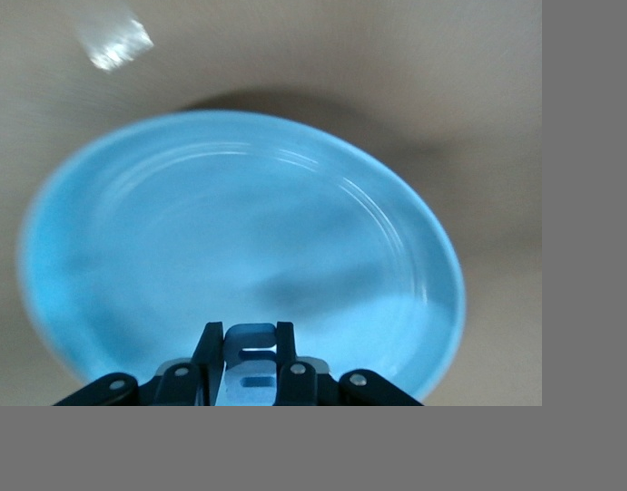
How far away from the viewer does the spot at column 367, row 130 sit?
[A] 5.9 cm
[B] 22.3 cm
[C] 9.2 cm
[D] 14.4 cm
D
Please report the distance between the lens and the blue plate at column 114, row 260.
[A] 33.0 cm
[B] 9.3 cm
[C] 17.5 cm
C
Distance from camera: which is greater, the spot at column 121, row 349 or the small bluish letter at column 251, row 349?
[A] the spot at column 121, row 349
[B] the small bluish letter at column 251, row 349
A
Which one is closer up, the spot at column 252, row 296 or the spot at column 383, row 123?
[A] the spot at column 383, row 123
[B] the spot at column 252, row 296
A
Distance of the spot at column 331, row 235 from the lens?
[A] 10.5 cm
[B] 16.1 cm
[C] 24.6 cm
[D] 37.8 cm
B
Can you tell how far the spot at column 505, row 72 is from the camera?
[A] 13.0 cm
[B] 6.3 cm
A
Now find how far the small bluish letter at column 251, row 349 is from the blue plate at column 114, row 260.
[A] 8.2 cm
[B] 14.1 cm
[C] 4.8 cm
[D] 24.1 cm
A
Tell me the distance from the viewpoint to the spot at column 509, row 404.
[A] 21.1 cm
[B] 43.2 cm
A
